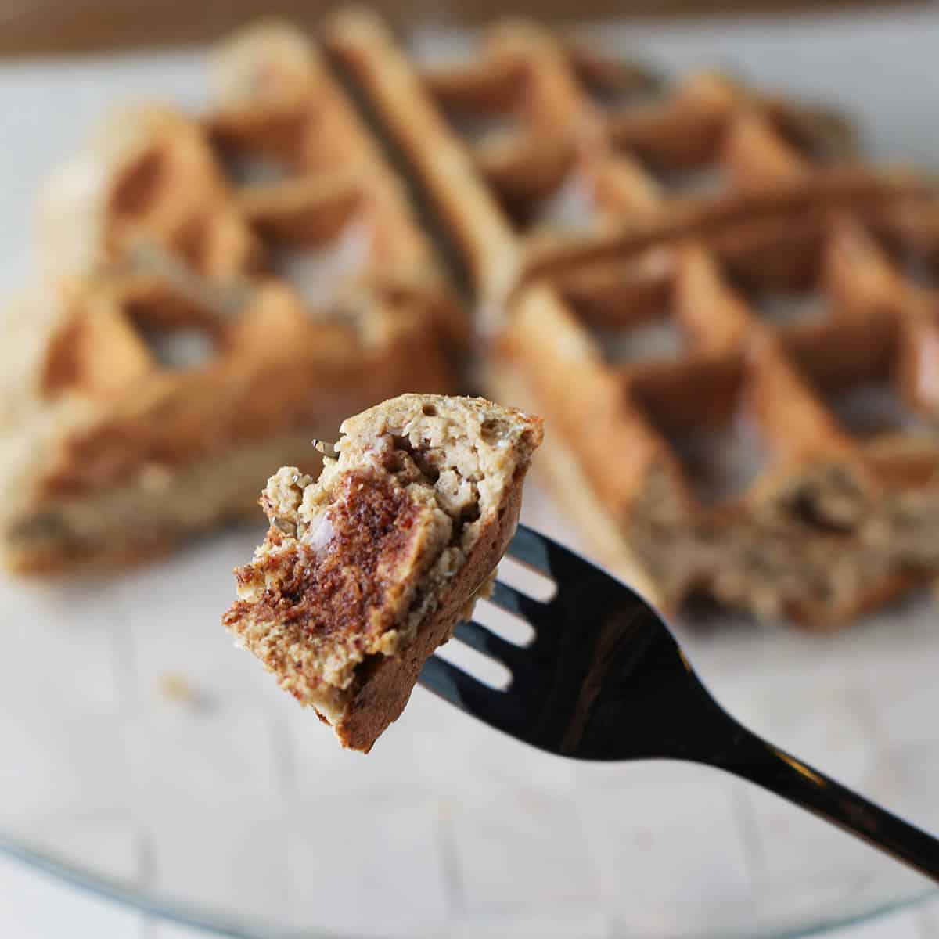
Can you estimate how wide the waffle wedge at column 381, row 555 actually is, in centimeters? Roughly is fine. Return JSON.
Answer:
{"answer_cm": 2}
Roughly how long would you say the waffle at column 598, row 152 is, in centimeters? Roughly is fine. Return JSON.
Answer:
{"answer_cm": 9}
